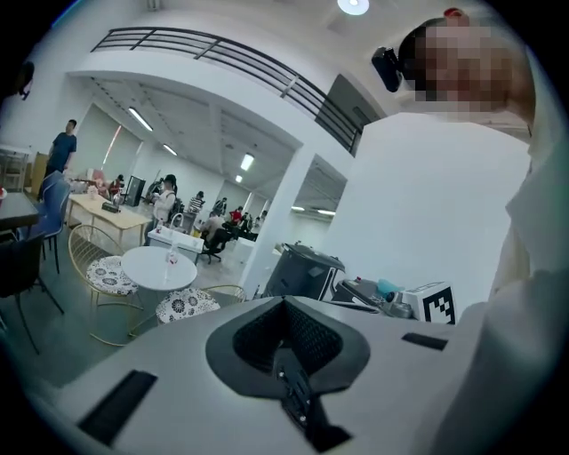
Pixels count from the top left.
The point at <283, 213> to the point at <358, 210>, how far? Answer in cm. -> Close to 106.1 centimetres.
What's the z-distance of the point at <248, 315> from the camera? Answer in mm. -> It's about 72 millimetres away.
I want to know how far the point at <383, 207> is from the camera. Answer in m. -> Roughly 1.404 metres.
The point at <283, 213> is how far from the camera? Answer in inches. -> 71.4 inches.
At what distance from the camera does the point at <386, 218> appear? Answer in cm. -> It's 133.8 centimetres away.
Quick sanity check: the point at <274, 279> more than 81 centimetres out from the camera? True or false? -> true
